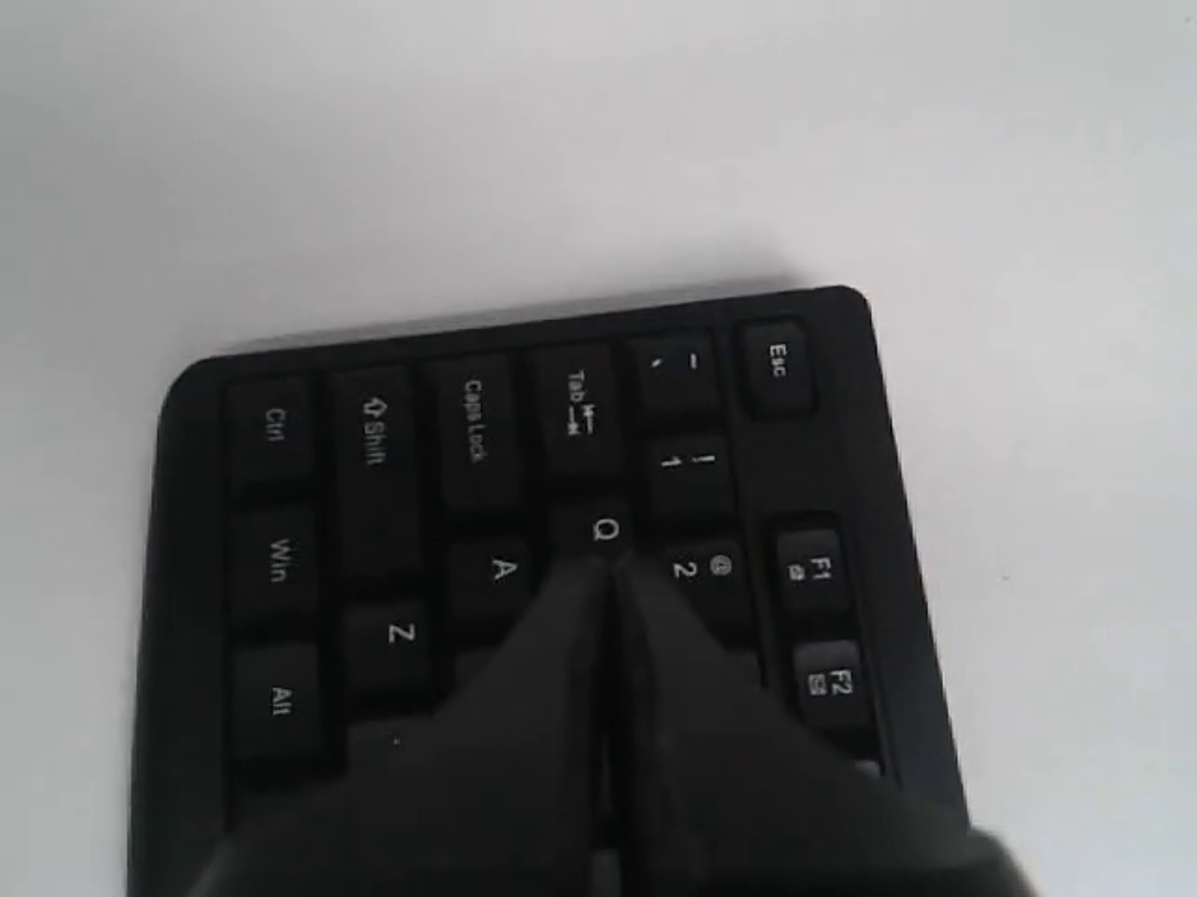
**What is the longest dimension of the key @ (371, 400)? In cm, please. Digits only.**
3.9

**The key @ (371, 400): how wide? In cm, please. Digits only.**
1.5

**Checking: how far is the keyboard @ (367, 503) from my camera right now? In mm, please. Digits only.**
169

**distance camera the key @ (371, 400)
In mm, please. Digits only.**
174

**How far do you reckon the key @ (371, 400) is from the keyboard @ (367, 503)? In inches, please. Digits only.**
0.8

